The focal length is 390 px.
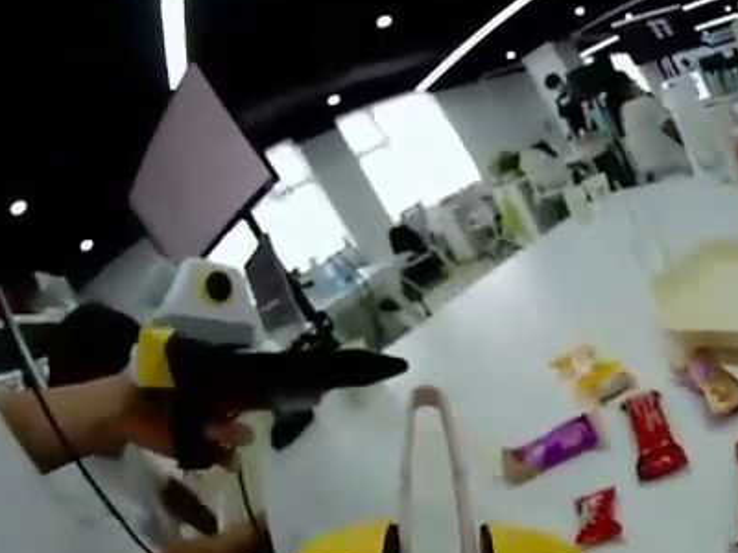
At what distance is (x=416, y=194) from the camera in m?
5.289

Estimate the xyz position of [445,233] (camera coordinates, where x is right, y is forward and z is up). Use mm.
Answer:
(921, 4718, 542)

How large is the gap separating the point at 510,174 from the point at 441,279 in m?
2.142

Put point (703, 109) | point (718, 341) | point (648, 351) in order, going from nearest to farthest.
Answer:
point (718, 341) → point (648, 351) → point (703, 109)

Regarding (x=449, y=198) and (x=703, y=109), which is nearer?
(x=703, y=109)

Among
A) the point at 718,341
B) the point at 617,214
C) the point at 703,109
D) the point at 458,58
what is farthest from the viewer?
the point at 458,58

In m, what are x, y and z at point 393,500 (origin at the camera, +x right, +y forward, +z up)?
(0.018, 0.330, -0.213)

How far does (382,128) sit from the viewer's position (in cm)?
526.7

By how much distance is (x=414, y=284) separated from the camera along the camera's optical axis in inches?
96.80

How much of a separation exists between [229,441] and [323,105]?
17.145 feet

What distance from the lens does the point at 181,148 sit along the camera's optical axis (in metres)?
0.827

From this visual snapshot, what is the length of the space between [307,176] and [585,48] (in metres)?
4.560

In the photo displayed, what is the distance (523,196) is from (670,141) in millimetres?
2189

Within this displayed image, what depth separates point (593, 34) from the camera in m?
4.448

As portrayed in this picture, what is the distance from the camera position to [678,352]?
27.2cm

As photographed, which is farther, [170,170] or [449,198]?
[449,198]

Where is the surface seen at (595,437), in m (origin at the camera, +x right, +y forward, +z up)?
(0.170, 0.242, -0.120)

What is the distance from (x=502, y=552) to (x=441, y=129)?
5.894 meters

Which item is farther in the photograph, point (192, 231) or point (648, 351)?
point (192, 231)

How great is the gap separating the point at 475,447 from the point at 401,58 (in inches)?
193.89

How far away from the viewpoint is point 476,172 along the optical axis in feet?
17.969

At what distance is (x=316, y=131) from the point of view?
5.064m

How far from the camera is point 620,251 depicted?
0.571 metres
